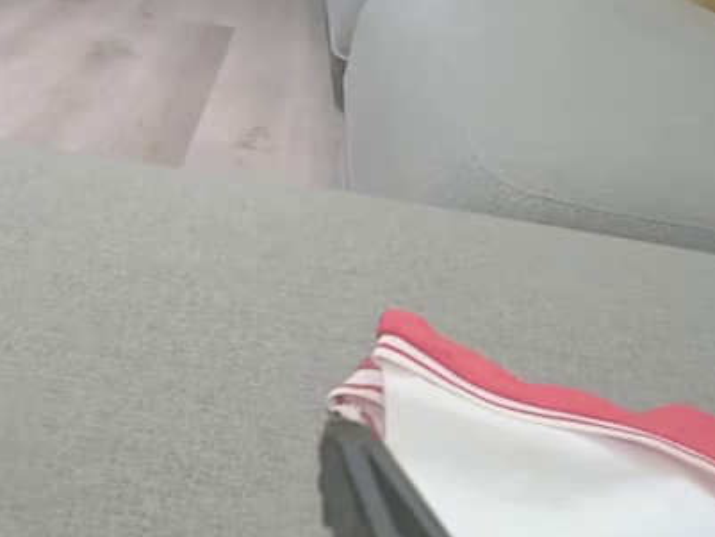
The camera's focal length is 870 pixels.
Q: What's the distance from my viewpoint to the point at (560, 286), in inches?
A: 17.7
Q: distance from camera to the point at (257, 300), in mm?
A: 374
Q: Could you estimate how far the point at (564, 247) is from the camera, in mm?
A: 506
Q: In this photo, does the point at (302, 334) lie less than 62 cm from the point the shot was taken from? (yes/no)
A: Yes
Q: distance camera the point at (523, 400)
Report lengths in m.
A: 0.315
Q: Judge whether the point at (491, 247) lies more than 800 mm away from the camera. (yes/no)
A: No
